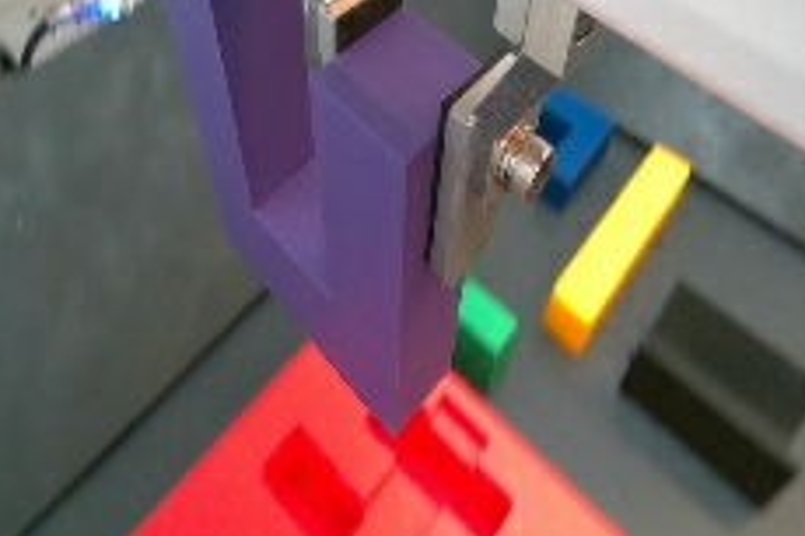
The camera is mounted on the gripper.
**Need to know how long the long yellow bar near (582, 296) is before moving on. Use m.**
0.205 metres

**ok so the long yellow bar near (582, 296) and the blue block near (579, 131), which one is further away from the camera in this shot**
the blue block

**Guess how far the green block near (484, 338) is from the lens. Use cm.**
42.5 centimetres

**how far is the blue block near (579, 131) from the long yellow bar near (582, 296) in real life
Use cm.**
17.7 centimetres

